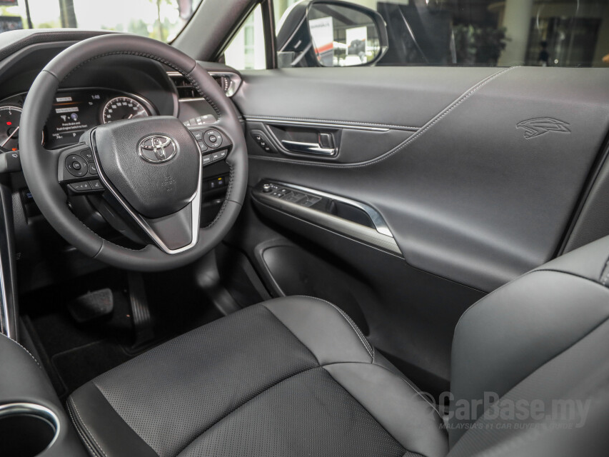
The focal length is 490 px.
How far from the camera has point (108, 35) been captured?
0.98m

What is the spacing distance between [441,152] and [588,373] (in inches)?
34.7

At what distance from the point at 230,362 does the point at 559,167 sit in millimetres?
797

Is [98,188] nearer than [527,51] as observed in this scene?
Yes

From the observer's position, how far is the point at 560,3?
4.12ft

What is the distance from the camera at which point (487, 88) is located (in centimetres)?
116

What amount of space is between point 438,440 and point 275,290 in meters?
0.91

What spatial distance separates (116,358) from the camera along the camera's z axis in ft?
5.41

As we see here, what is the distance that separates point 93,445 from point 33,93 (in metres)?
0.64

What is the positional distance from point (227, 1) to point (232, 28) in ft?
0.28

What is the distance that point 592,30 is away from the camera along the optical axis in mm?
1205

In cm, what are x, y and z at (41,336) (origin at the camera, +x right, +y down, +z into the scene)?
(-88, 36, 162)

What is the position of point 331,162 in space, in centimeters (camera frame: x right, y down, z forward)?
(8, -19, 144)

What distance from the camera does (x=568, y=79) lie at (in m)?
1.09

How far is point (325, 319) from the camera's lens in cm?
109

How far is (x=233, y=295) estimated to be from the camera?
184 cm

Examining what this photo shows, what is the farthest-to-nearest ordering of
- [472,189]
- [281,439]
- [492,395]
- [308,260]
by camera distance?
[308,260] → [472,189] → [281,439] → [492,395]

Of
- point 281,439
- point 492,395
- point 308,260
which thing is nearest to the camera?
point 492,395

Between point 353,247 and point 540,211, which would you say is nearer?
point 540,211

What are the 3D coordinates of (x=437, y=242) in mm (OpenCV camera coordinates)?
(324, 34, 1202)

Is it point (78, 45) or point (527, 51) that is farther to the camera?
point (527, 51)

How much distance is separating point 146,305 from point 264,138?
718mm

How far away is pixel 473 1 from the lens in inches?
55.5
